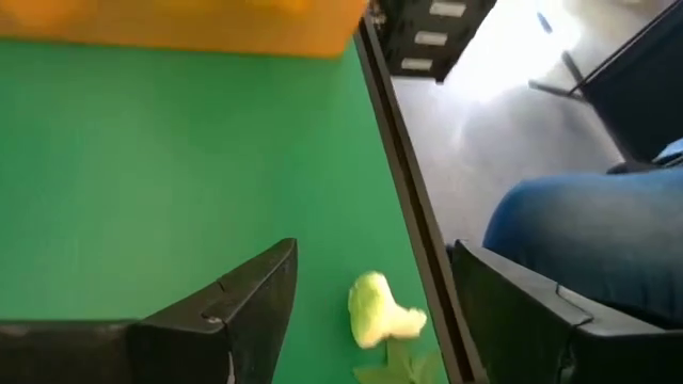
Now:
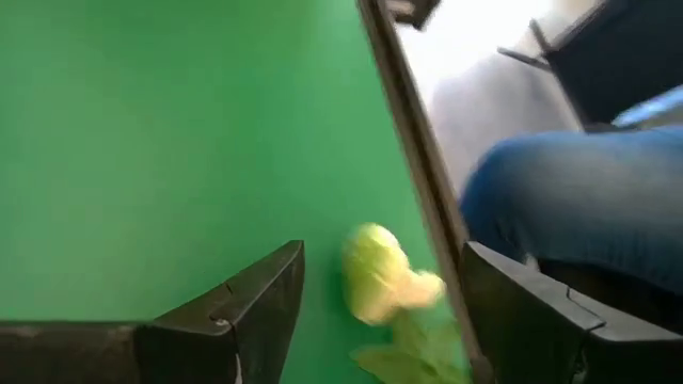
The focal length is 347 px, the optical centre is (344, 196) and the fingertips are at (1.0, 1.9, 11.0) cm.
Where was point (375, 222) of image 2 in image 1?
[375, 269]
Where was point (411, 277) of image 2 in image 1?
[402, 314]
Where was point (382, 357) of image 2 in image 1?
[378, 375]
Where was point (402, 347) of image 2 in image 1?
[395, 368]
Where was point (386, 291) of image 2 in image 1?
[380, 323]
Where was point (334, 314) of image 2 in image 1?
[341, 342]
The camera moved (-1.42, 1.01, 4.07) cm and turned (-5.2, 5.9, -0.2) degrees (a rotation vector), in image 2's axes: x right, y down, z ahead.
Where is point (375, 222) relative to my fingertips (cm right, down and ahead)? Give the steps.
In image 1: (375, 269)
Lens distortion: small
Without the rotation = (375, 269) rotated by (5.2, -5.9, 0.2) degrees = (339, 236)
Shift in x = 339 − 375 = -36 px
Pixels from centre = 339 − 344 = -5 px
Depth = (focal length × move right − pixels from centre × move ahead) / shift = (347 × (-1.42) − (-5) × 4.07) / (-36) = (-492.74 − (-20.35)) / (-36) = -472.39 / (-36) = 13.1 cm
Right of the camera = (x − centre x) × depth / focal length = (375 − 344) × 13.1 / 347 = 1.2 cm
Down from the camera = (y − centre y) × depth / focal length = (222 − 196) × 13.1 / 347 = 1.0 cm
Offset = (right, down, depth) − fingertips = (1.2, 1.0, 13.1) − (1.0, 1.9, 11.0) = (0.2, -0.9, 2.1) cm
Between the fingers? no
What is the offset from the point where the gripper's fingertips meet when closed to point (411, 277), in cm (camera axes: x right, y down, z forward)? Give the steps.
In image 1: (402, 314)
Lens distortion: small
Without the rotation = (402, 314) rotated by (5.2, -5.9, 0.2) degrees = (364, 279)
Shift in x = 364 − 411 = -47 px
Pixels from centre = 364 − 344 = 20 px
Depth = (focal length × move right − pixels from centre × move ahead) / shift = (347 × (-1.42) − 20 × 4.07) / (-47) = (-492.74 − 81.4) / (-47) = -574.14 / (-47) = 12.2 cm
Right of the camera = (x − centre x) × depth / focal length = (411 − 344) × 12.2 / 347 = 2.4 cm
Down from the camera = (y − centre y) × depth / focal length = (277 − 196) × 12.2 / 347 = 2.8 cm
Offset = (right, down, depth) − fingertips = (2.4, 2.8, 12.2) − (1.0, 1.9, 11.0) = (1.4, 0.9, 1.2) cm
Between the fingers? maybe
